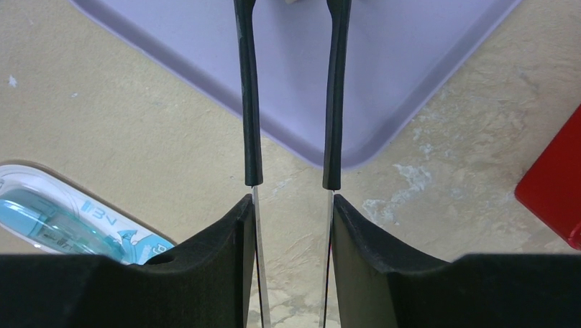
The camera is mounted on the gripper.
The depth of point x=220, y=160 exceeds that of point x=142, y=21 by four centimetres.
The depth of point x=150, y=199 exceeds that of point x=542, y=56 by five centimetres.
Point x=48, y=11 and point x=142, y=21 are five centimetres apart.
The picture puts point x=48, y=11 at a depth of eighteen centimetres.
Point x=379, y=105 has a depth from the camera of twenty centimetres.
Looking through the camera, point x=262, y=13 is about eighteen centimetres away.
